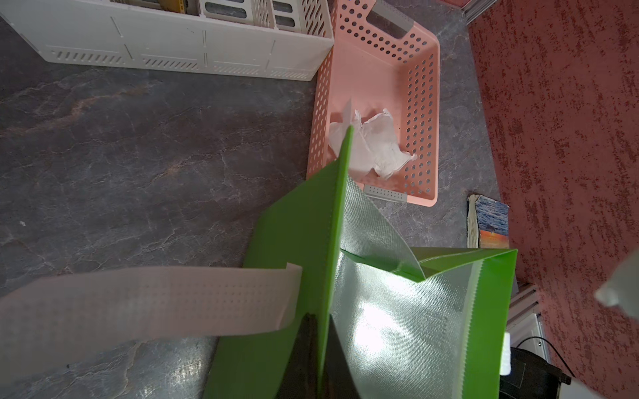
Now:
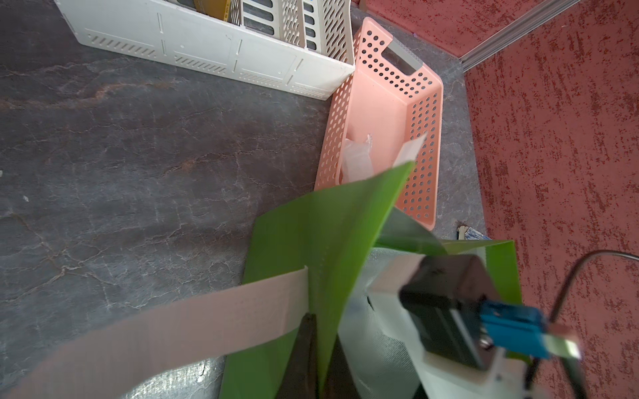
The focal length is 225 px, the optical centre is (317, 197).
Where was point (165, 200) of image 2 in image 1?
[156, 207]
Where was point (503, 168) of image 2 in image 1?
[517, 126]
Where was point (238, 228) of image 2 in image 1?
[232, 226]
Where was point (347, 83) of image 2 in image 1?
[329, 58]
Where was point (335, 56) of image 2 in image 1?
[314, 30]
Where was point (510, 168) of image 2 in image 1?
[525, 125]
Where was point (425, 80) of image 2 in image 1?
[419, 41]
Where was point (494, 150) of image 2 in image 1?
[506, 107]
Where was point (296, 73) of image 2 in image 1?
[272, 57]
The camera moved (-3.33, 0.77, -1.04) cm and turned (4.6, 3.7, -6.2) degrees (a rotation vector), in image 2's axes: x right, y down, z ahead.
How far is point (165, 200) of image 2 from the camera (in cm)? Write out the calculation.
In image 1: (156, 207)
Lens distortion: small
Corrected for the turn = (156, 207) rotated by (-4.6, -3.7, 6.2) degrees = (131, 207)
Parallax in x = 131 - 165 = -34 px
Pixels from centre = 131 - 317 = -186 px
Depth = (focal length * move right - pixels from centre * move ahead) / parallax = (225 * (-3.33) - (-186) * (-1.04)) / (-34) = (-749.25 - 193.44) / (-34) = -942.69 / (-34) = 27.7 cm
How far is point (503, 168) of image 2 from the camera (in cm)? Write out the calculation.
In image 1: (517, 126)
Lens distortion: small
Corrected for the turn = (517, 126) rotated by (-4.6, -3.7, 6.2) degrees = (494, 168)
Parallax in x = 494 - 503 = -9 px, too small to triangulate
Depth: about 64.5 cm
